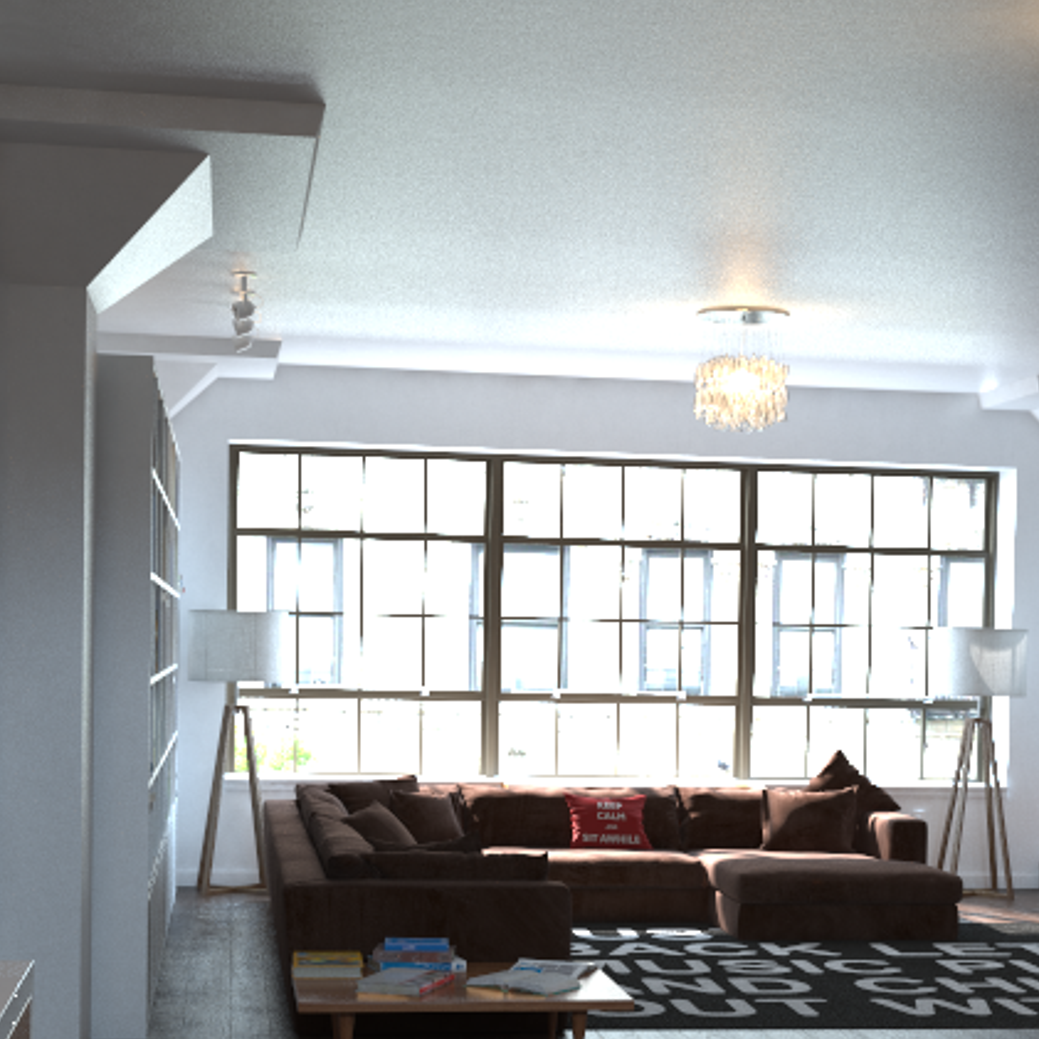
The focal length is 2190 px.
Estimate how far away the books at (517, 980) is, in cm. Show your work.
Edge pixels: (469, 979), (581, 986)
Actual size ≈ 38.0 cm
Size in the image = √((581 - 469)² + (986 - 979)²) = 112 px
Distance = focal length · actual size / size in the image = 2190 · 38.0 / 112 = 743.0 cm
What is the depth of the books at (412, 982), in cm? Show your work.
Edge pixels: (358, 982), (454, 982)
Actual size ≈ 32.6 cm
Size in the image = 454 - 358 = 96 px
Distance = focal length · actual size / size in the image = 2190 · 32.6 / 96 = 743.7 cm
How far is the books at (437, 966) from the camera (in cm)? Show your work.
Edge pixels: (372, 963), (468, 963)
Actual size ≈ 34.1 cm
Size in the image = 468 - 372 = 96 px
Distance = focal length · actual size / size in the image = 2190 · 34.1 / 96 = 777.9 cm
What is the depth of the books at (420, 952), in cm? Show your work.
Edge pixels: (373, 956), (456, 956)
Actual size ≈ 29.8 cm
Size in the image = 456 - 373 = 83 px
Distance = focal length · actual size / size in the image = 2190 · 29.8 / 83 = 786.3 cm
